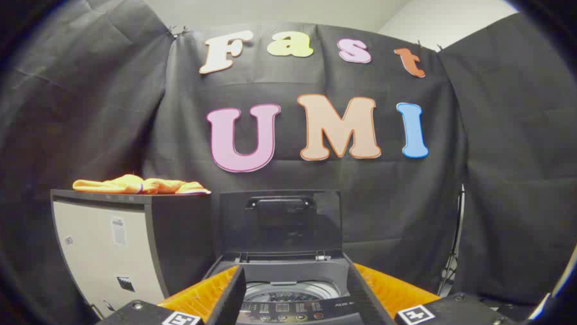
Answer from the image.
Q1. Depth reading at the light stand seen at x=453, y=257, in centimetres? Roughly is fine. Return JSON.
A1. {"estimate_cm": 88}

Q2. What's the distance to the cabinet seen at x=129, y=244 from the camera position, in centimetres? Roughly is fine. Return JSON.
A2. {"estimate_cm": 26}

Q3. How far is the spot at x=451, y=128 from me, looking through this camera, in centimetres? Roughly is fine. Return JSON.
A3. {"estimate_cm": 93}

Q4. So how far away from us is the spot at x=237, y=113 in this picture, in centimetres? Roughly is fine. Return JSON.
A4. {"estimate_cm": 86}

